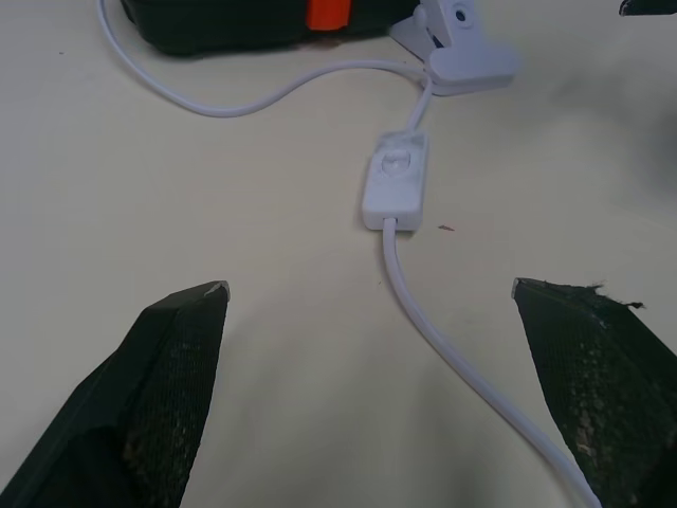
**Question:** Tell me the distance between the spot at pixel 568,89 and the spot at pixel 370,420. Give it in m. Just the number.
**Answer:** 0.271

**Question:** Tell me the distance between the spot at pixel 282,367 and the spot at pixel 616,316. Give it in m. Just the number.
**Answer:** 0.100

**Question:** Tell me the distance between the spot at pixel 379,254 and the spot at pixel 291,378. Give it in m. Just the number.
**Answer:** 0.067

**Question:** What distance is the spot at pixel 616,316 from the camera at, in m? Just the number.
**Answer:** 0.072

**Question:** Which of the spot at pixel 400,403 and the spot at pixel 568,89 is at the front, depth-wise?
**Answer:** spot at pixel 400,403

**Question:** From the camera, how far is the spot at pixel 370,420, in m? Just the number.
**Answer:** 0.133

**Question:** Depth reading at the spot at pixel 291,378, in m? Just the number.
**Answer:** 0.138

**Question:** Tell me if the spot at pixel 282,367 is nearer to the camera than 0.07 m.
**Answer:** No

